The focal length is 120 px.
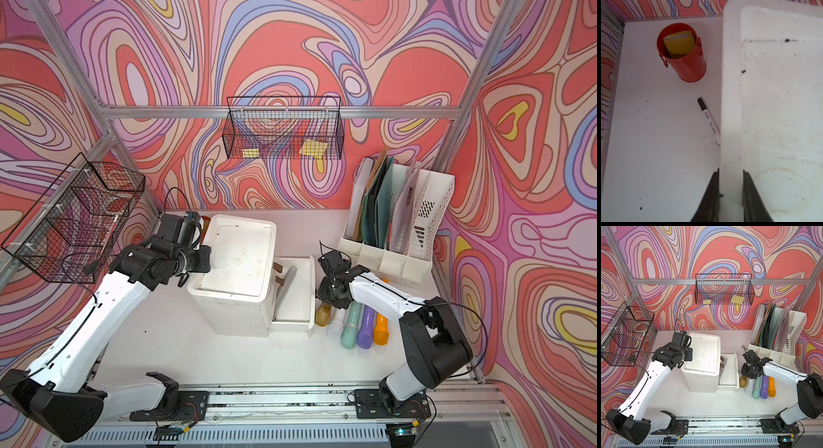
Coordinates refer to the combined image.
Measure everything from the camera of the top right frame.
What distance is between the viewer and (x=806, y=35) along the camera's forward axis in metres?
0.119

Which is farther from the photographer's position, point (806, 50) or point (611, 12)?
point (611, 12)

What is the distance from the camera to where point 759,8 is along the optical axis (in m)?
0.107

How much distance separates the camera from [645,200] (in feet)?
1.125

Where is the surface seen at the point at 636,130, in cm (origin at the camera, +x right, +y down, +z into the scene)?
(-20.9, 5.1, 38.6)

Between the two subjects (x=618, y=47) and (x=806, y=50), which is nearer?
(x=806, y=50)

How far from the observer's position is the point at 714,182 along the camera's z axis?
0.076m

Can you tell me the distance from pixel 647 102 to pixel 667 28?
20.1cm

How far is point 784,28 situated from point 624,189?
46.6 cm

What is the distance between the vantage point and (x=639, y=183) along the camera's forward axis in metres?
0.354

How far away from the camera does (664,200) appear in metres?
0.335

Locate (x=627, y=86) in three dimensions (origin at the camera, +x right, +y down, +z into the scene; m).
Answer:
(-0.256, -0.070, 0.422)

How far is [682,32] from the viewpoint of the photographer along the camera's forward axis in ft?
1.032

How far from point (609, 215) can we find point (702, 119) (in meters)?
0.318

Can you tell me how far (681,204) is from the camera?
1.070 ft

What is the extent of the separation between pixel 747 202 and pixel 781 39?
0.474 ft

